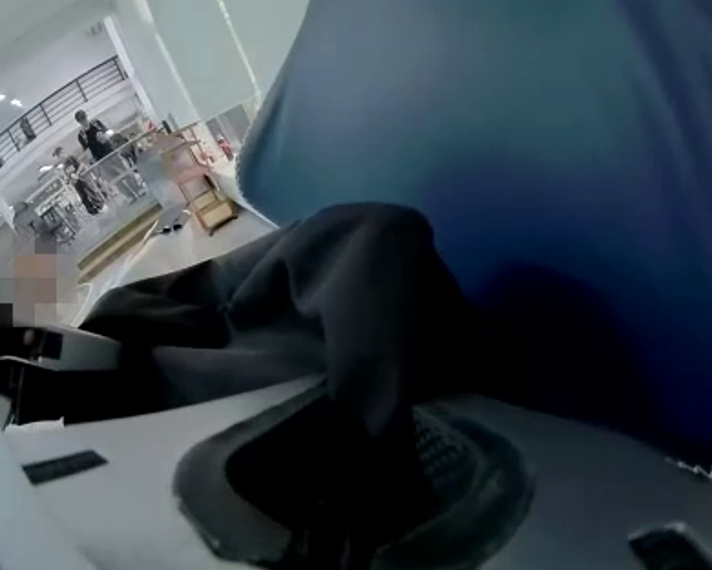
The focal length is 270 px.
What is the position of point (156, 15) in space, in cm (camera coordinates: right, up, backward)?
(-171.0, 209.9, -129.6)

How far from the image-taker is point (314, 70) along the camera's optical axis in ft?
0.66

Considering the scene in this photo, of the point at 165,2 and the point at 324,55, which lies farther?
the point at 165,2

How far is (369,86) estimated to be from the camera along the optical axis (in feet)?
0.57

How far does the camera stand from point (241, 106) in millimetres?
1626

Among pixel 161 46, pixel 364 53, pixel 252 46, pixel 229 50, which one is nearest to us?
pixel 364 53

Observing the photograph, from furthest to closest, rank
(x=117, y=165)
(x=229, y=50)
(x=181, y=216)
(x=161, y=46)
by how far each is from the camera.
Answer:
(x=117, y=165) → (x=161, y=46) → (x=181, y=216) → (x=229, y=50)

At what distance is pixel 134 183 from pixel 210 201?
2157 mm

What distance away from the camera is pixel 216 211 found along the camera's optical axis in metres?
2.04

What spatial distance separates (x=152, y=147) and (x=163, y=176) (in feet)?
0.98

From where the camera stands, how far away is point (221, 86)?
127.6 centimetres

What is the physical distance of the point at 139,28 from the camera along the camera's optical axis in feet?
5.21

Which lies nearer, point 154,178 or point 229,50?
point 229,50

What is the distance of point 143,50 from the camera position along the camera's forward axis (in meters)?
1.84

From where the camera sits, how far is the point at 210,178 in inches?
87.25

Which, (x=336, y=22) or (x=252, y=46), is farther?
(x=252, y=46)

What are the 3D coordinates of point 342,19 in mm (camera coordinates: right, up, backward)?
(-13, 212, -159)

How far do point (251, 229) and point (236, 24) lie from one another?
1310mm

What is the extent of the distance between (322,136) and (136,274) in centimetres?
134.0

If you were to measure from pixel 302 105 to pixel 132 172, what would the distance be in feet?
15.02

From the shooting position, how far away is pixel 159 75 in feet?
6.53

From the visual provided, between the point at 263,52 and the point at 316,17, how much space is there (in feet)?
3.02

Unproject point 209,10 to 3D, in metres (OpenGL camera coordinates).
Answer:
(-0.719, 1.237, -0.803)
